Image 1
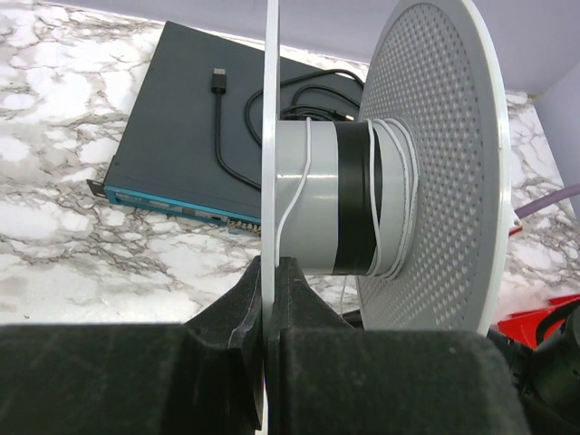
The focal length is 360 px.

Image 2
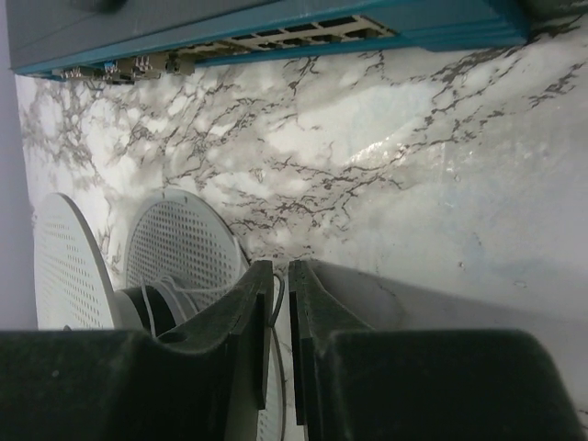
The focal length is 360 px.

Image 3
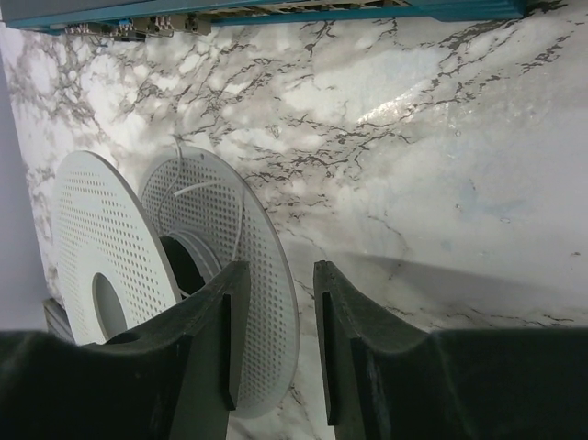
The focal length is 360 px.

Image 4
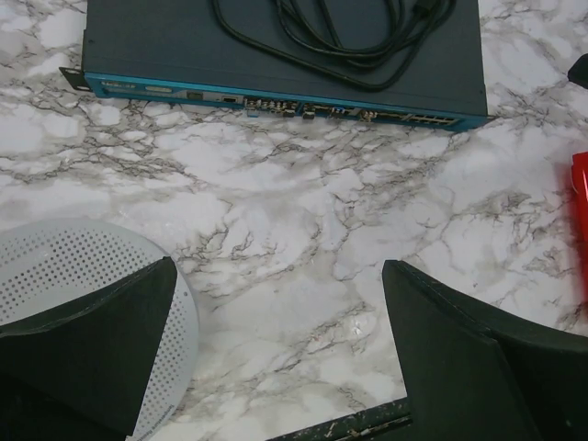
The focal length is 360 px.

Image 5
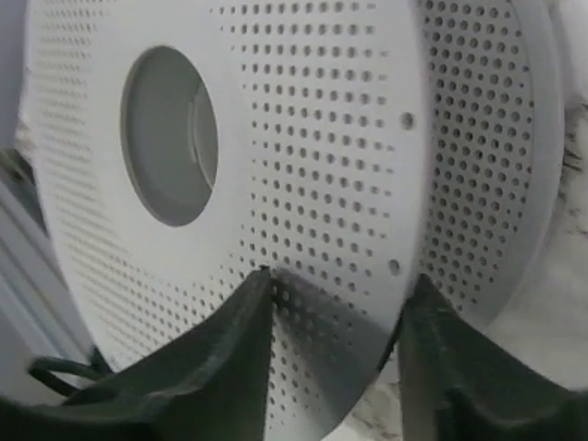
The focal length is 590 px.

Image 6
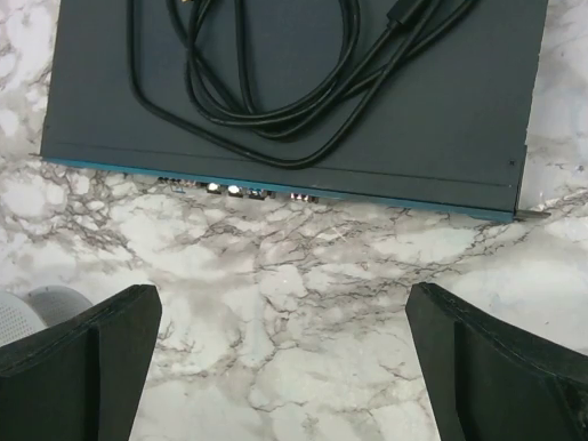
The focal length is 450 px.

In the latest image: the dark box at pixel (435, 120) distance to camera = 29.7cm
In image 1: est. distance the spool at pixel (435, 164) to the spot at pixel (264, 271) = 7.9cm
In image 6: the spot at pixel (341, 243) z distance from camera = 36.6cm
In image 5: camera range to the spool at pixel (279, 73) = 12.8cm
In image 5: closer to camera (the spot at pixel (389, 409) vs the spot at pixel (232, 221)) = the spot at pixel (232, 221)
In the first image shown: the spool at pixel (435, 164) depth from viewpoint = 13.2cm
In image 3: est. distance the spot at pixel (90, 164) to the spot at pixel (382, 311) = 17.0cm
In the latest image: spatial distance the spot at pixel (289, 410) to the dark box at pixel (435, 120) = 26.1cm
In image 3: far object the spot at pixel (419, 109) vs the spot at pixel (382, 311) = the spot at pixel (419, 109)
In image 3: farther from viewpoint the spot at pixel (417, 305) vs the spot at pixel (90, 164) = the spot at pixel (90, 164)
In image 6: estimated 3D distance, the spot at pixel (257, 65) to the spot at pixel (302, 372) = 25.2cm
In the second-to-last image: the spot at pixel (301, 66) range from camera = 12.2cm
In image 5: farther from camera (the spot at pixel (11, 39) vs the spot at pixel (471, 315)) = the spot at pixel (11, 39)
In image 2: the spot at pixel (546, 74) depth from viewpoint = 8.7cm
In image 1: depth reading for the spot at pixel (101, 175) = 45.7cm
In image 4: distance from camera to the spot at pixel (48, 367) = 7.1cm
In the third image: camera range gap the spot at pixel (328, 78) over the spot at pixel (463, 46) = 3.9cm
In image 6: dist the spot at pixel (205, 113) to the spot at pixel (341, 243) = 14.8cm
